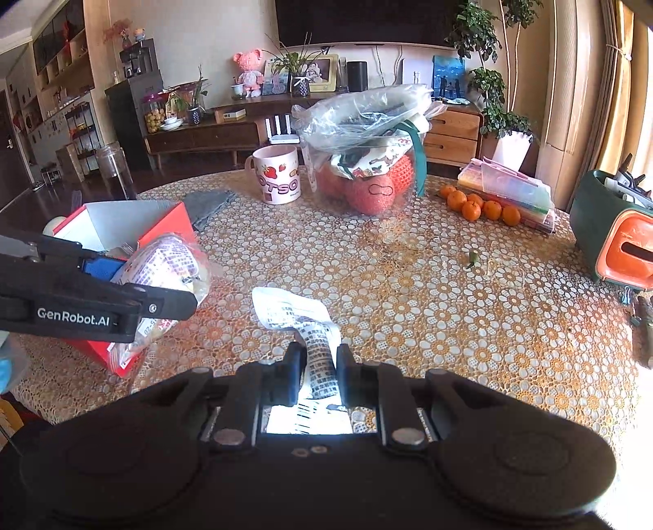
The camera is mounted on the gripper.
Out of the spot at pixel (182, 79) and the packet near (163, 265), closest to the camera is the packet near (163, 265).
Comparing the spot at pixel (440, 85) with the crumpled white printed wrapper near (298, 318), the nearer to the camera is the crumpled white printed wrapper near (298, 318).
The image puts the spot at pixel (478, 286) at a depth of 0.36 m.
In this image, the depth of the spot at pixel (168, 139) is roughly 2.05 m.
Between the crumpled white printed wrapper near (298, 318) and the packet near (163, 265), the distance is 0.09 m.
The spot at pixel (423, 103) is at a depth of 0.40 m.
